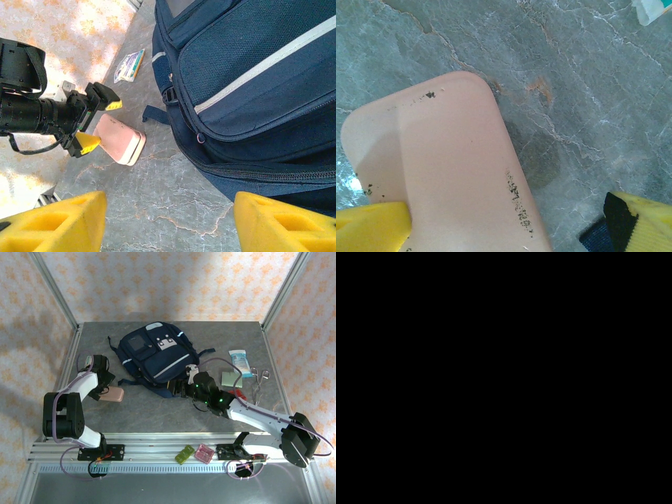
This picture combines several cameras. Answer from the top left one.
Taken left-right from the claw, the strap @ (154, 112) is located three centimetres to the left.
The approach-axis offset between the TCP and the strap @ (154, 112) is twenty-nine centimetres.
